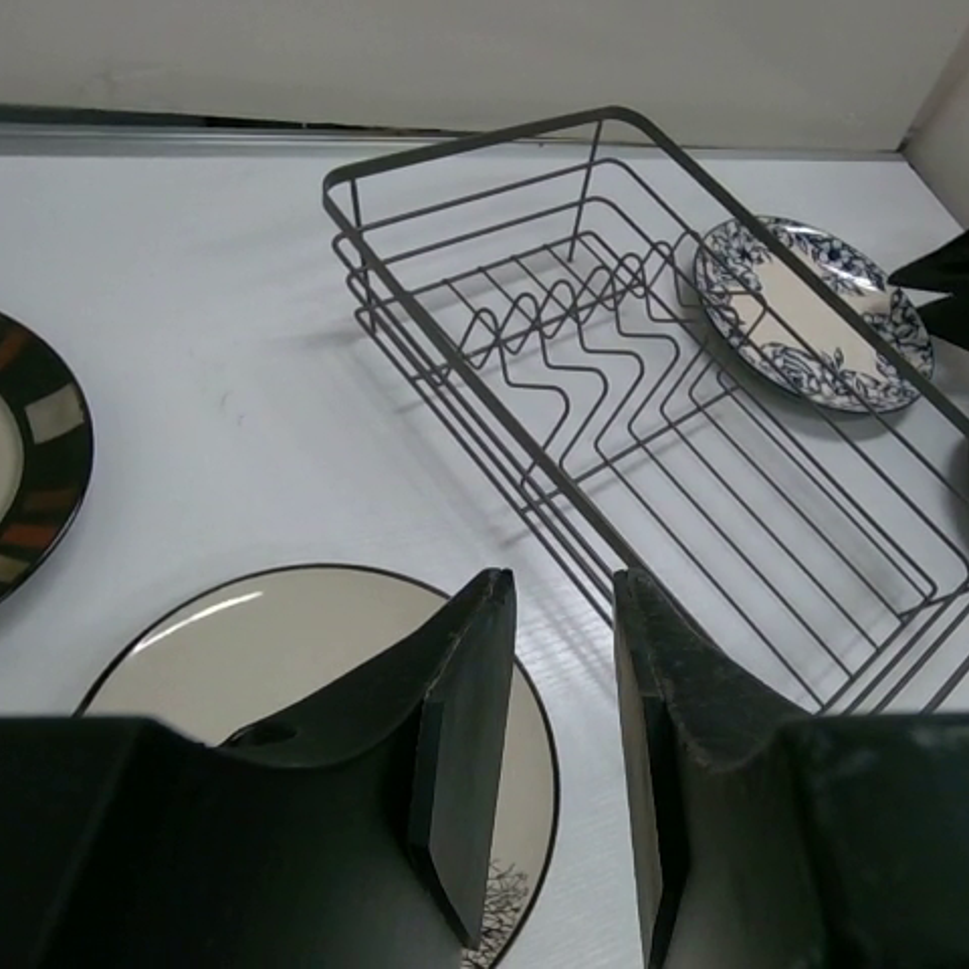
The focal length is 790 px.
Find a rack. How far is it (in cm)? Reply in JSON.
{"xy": [816, 535], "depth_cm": 53.1}
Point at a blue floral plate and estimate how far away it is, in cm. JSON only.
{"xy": [838, 372], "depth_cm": 63.0}
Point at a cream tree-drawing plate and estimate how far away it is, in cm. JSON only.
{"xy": [255, 644], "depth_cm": 37.5}
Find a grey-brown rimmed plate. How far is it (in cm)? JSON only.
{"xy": [13, 412], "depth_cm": 39.1}
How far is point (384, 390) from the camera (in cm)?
48.7
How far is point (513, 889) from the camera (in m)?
0.345
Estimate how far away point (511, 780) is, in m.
0.371
